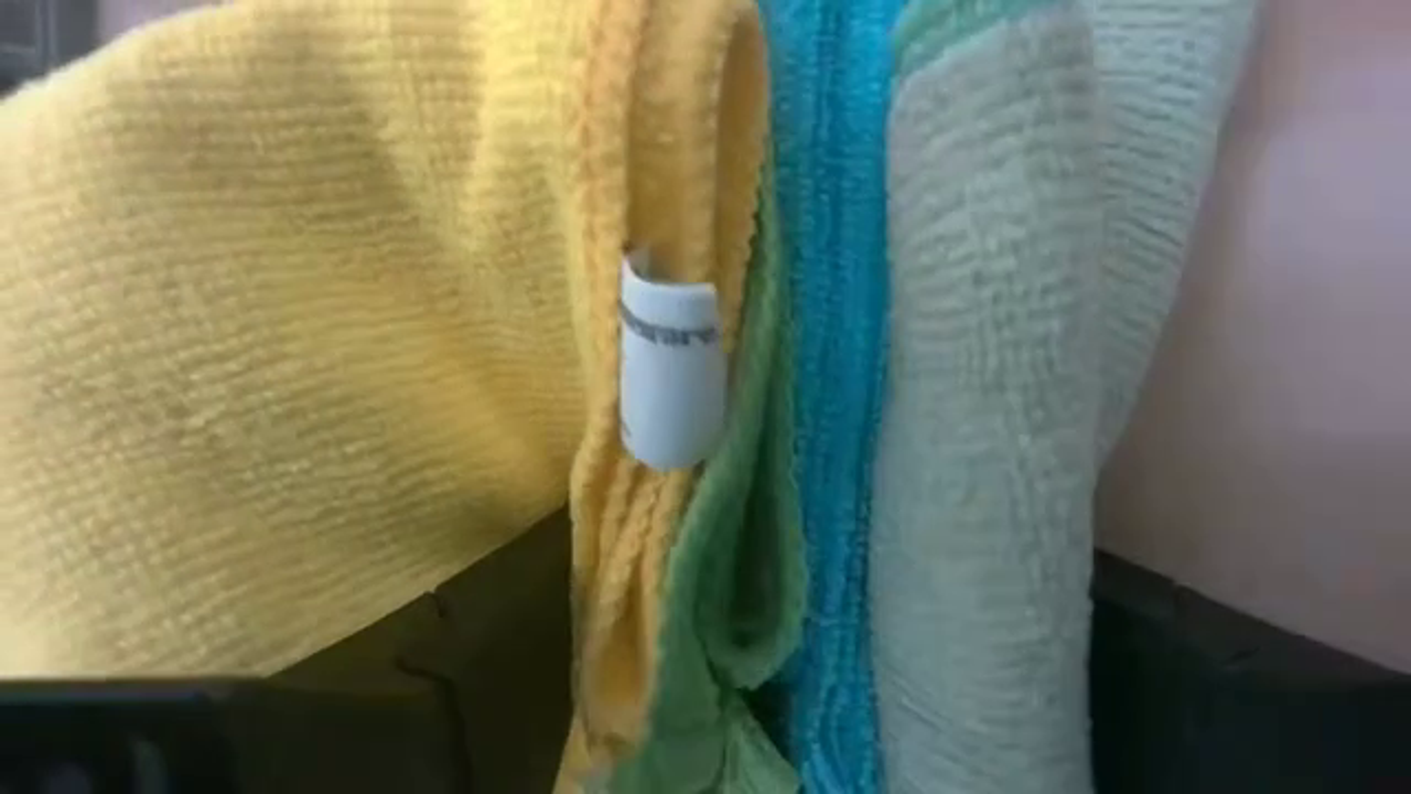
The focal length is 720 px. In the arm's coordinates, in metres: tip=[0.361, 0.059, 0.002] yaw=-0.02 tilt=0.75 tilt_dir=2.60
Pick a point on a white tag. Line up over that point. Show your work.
White tag: at (669, 362)
Spot straight below the gripper: (776, 521)
Gap right in the picture ≈ 0.013 m, after correcting for the viewing angle (in raw pixels, the point is left of the landing spot)
Gap up in the picture ≈ 0.022 m
Picture right, in the arm's axes = (cos(yaw), sin(yaw)) = (cos(-0.02), sin(-0.02)) = (1.000, -0.020)
Picture up, in the arm's axes = (-sin(yaw), cos(yaw)) = (0.020, 1.000)
Move = gap right · picture right + gap up · picture up = 0.013 · (1.000, -0.020) + 0.022 · (0.020, 1.000) = (0.013, 0.022) m
Target = tip + move = (0.361, 0.059) + (0.013, 0.022) = (0.374, 0.081) m
Distance to move = √(0.013² + 0.022²) = 0.026 m
Lined up already (within 0.02 m)? 0.026 ≥ 0.02, so no
